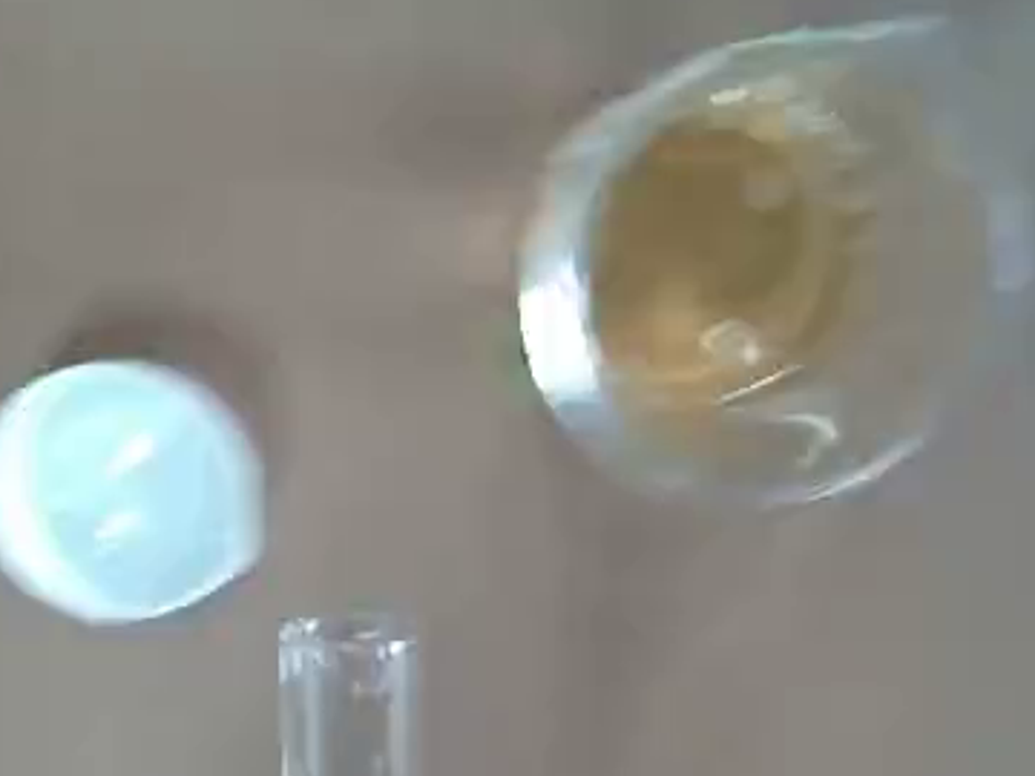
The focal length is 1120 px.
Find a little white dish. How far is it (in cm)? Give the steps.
Position in the image: (116, 490)
Opposite edges: (116, 360), (116, 622)
Apparent size = 622 - 360 = 262 px
True size: about 6.8 cm
Depth = focal length * true size / apparent size = 1120 * 6.8 / 262 = 29.1 cm
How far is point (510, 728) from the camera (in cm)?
32.6
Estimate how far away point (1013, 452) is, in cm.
29.6
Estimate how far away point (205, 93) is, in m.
0.27
